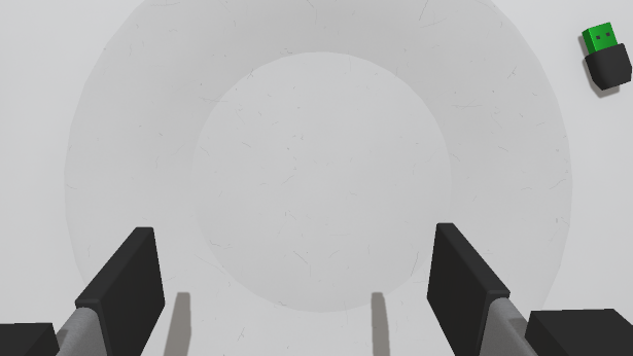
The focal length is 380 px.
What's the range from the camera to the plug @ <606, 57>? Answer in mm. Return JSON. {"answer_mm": 184}
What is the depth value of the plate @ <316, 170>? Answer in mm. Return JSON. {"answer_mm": 178}
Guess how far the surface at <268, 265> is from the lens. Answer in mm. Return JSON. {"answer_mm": 174}
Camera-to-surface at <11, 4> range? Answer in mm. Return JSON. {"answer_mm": 178}
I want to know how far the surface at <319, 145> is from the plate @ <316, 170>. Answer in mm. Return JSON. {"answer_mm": 12}
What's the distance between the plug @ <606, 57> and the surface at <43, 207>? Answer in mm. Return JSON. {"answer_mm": 272}
